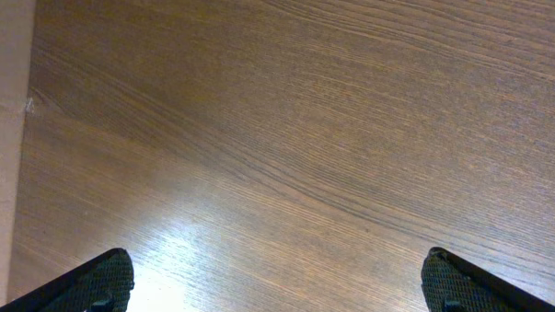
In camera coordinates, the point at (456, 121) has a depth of 25.9 centimeters.
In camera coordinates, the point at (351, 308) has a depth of 30.9 centimeters.
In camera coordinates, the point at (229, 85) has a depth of 30.7 centimeters.
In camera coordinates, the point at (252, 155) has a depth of 31.2 centimeters.
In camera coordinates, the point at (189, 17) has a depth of 30.8 centimeters.
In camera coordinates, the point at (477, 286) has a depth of 7.0 centimeters.
